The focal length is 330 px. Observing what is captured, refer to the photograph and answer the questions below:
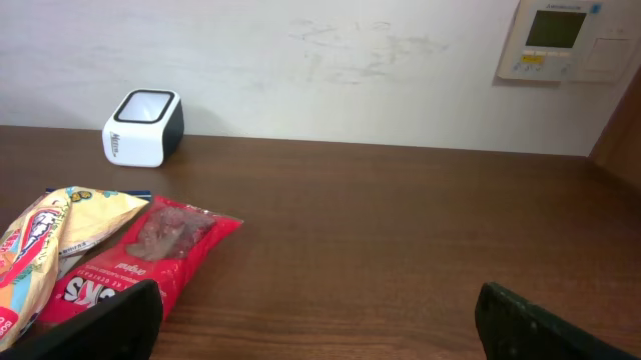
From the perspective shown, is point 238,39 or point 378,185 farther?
point 238,39

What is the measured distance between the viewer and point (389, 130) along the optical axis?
24.70 inches

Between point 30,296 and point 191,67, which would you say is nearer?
point 30,296

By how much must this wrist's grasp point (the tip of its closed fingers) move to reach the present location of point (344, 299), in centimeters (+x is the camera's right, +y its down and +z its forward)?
(2.5, 7.9, 21.1)

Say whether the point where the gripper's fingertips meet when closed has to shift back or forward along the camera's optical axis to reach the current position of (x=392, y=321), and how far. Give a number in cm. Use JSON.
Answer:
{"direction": "forward", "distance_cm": 19.3}

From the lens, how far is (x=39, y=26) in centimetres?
52.9

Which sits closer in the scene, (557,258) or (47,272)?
(47,272)

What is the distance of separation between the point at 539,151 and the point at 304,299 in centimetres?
60.4

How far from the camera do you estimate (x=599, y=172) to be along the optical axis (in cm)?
59.7

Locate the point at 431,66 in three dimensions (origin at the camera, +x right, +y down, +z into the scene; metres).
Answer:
(0.199, -0.197, 0.568)

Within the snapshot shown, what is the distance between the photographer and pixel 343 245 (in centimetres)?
37.3

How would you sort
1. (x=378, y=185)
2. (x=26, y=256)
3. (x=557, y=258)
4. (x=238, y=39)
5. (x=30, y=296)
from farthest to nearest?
(x=238, y=39)
(x=378, y=185)
(x=557, y=258)
(x=26, y=256)
(x=30, y=296)

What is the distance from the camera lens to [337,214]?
42.6 centimetres

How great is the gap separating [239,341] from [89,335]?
0.722 ft

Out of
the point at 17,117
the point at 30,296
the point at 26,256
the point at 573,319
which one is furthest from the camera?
the point at 17,117

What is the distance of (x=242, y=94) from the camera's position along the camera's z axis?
58.9cm

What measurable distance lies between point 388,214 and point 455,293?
0.452 feet

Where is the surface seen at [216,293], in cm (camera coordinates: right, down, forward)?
(-9.4, 10.7, 30.2)

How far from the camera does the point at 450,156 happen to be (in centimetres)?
61.5

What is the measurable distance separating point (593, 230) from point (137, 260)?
55.1 cm

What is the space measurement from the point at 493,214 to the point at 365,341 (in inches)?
11.33

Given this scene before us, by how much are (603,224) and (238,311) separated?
498 mm

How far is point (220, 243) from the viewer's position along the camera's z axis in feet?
1.193

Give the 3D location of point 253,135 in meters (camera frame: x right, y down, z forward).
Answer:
(-0.123, -0.084, 0.629)

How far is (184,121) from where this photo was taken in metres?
0.615

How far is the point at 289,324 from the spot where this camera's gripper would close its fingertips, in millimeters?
207

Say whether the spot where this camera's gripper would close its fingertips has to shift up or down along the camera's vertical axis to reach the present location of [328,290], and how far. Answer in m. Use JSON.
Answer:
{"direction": "down", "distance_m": 0.073}
